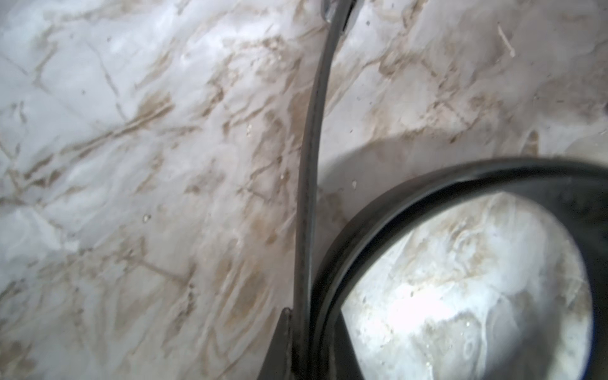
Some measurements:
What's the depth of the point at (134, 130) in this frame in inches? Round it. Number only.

4

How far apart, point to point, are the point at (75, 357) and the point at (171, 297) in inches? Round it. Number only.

2

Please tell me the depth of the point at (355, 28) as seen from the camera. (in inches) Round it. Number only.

4

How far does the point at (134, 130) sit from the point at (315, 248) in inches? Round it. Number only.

4

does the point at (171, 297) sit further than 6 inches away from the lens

No.

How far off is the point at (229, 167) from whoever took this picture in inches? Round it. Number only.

4

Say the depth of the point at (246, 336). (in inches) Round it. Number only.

4

